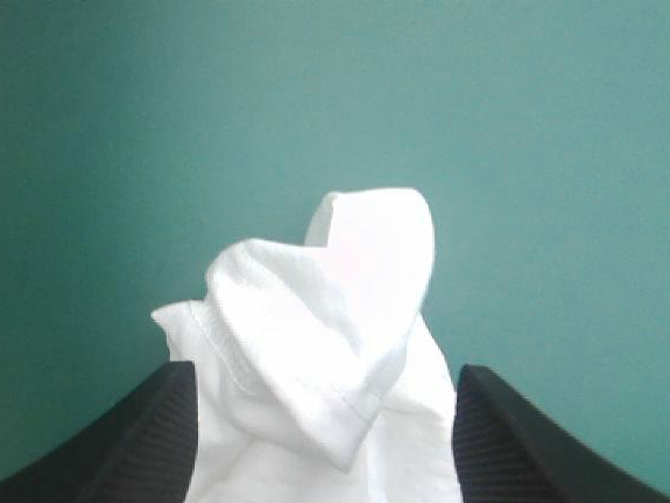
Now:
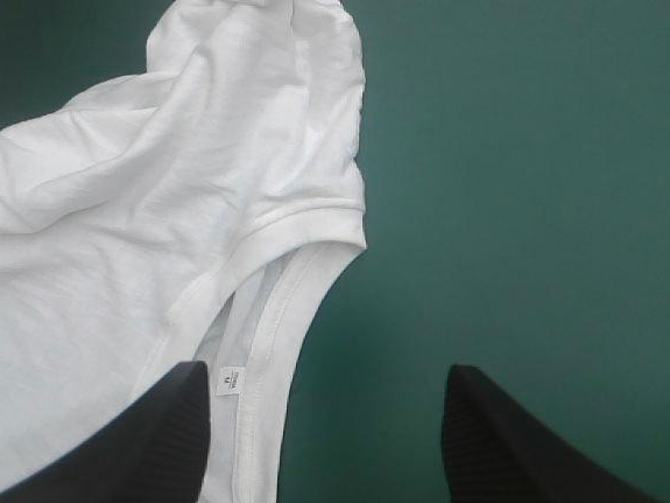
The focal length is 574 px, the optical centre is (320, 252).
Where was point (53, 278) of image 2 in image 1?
out of view
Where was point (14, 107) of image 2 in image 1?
out of view
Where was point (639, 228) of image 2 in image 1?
out of view
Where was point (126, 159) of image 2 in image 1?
out of view
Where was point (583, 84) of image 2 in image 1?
out of view
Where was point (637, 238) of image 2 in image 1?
out of view
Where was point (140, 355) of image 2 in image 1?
out of view
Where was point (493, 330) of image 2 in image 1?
out of view
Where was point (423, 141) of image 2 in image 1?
out of view
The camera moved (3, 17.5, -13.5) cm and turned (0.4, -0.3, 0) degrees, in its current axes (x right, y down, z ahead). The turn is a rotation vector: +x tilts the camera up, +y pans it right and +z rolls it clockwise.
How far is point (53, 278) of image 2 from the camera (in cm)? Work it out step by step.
Match in image 1: out of view, so can't triangulate
Depth ≈ 31.4 cm
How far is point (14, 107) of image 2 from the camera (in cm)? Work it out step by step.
Match in image 1: out of view, so can't triangulate
Depth ≈ 33.1 cm
